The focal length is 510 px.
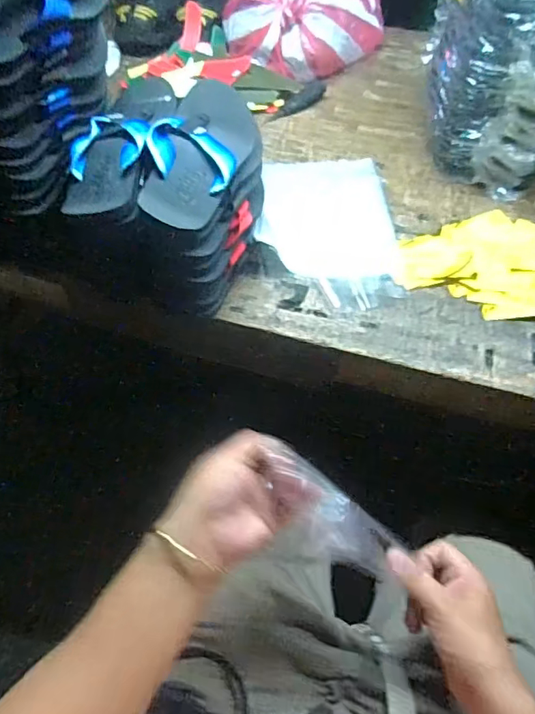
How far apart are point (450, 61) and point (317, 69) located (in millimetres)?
287

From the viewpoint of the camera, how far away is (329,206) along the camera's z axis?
715 mm

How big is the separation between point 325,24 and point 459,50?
29.1 cm

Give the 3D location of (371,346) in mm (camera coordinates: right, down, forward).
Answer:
(112, -12, 560)

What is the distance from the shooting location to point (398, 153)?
797 millimetres

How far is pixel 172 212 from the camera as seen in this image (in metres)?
0.487

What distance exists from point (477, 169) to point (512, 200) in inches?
2.60

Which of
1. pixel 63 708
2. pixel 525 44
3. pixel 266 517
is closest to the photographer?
pixel 63 708

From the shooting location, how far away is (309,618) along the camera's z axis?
0.540m

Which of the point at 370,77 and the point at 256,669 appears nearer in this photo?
the point at 256,669

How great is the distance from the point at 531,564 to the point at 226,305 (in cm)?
46.0

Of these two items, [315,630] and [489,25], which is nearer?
[315,630]

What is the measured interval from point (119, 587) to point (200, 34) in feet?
3.200

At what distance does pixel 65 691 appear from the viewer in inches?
13.93

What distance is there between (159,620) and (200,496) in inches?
3.66

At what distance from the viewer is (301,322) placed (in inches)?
22.92

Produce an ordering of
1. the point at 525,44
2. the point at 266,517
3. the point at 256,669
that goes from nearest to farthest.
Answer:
the point at 266,517 < the point at 256,669 < the point at 525,44

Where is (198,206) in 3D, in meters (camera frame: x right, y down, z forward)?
(-0.069, -0.150, 0.494)

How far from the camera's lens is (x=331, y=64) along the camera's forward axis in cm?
92.5

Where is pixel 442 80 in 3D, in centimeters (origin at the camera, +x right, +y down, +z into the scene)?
(24.9, -39.7, 72.8)

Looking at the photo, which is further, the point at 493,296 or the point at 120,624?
the point at 493,296

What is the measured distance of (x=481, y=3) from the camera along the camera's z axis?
62.5 cm

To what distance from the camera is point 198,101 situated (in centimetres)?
57.5
